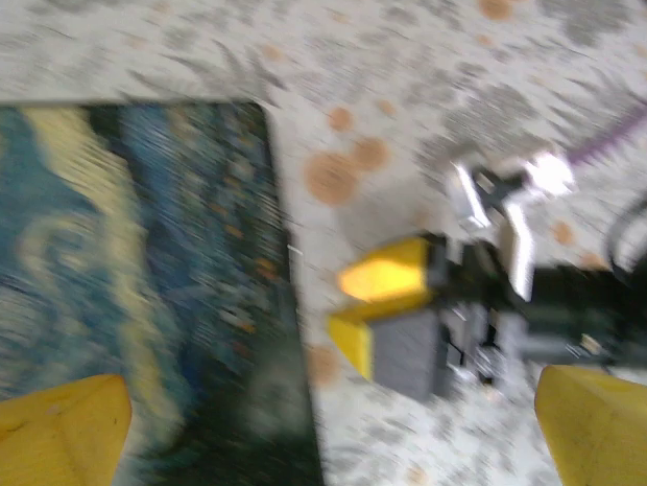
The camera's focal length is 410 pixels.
Q: please estimate depth for the spot at pixel x=21, y=151
[m] Roughly is fine. Number only.
A: 0.19
Q: Does the spot at pixel x=580, y=278 lie farther from the camera than the spot at pixel x=20, y=65?
A: No.
Q: How far away does the spot at pixel x=489, y=169 sit from the point where this was shot? [m] Roughly is fine. Number only.
A: 0.19
Q: the depth at the spot at pixel x=228, y=227? [m] Roughly is fine. Number only.
A: 0.20
Q: How far does the camera sit from the spot at pixel x=194, y=171? [m] Roughly is fine. Number only.
A: 0.21
